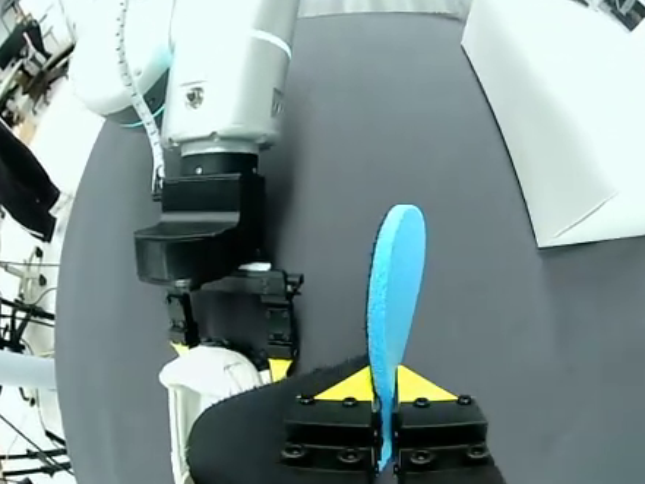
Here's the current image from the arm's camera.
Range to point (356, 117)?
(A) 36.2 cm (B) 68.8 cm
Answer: (A) 36.2 cm
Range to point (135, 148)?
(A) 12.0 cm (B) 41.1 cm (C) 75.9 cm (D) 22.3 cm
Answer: (B) 41.1 cm
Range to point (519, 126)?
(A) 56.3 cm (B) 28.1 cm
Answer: (B) 28.1 cm
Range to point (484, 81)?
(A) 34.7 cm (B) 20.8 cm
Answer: (A) 34.7 cm
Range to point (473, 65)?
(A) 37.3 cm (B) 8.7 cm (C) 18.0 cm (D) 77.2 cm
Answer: (A) 37.3 cm
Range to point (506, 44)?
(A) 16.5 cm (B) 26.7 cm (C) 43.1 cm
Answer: (B) 26.7 cm
